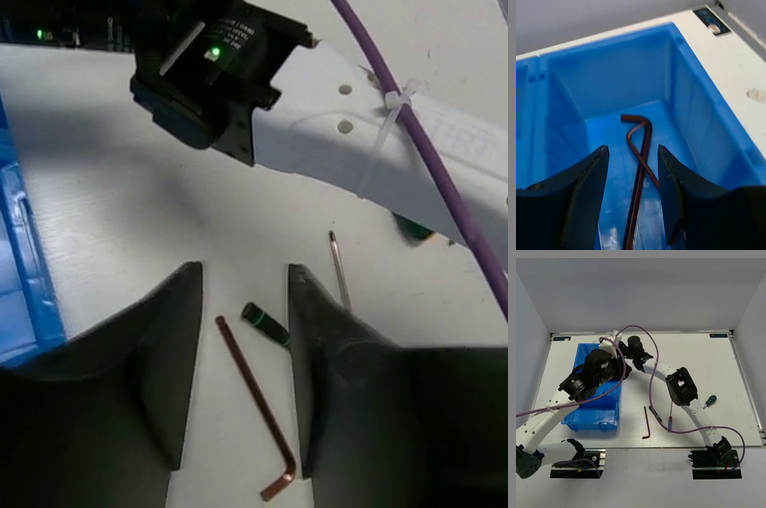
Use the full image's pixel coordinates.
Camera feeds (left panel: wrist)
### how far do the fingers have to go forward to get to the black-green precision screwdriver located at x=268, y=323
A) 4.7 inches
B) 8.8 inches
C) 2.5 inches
A)

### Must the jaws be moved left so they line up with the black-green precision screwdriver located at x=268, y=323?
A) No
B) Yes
A)

